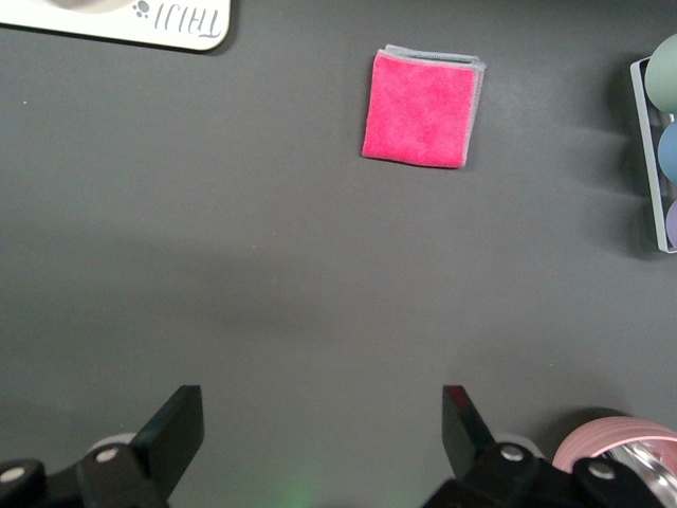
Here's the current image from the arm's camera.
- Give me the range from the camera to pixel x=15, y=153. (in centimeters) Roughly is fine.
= 52
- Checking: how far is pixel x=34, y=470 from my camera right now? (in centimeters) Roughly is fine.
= 10
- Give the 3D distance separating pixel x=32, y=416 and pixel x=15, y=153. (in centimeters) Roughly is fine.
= 38
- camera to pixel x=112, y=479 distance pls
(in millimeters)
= 96
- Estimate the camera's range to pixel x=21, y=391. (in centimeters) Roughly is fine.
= 59
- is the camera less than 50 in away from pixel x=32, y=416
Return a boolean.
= true
